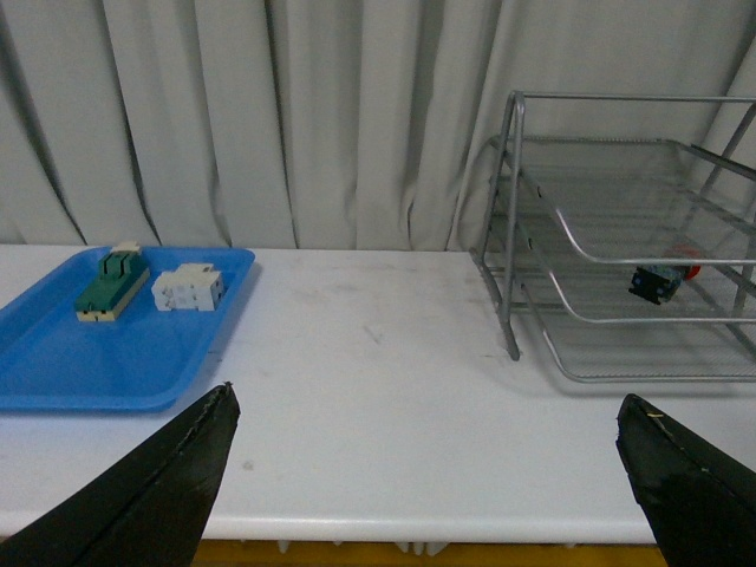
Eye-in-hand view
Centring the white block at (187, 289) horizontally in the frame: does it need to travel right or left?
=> right
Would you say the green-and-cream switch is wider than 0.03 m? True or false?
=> true
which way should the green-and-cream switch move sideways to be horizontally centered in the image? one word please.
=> right
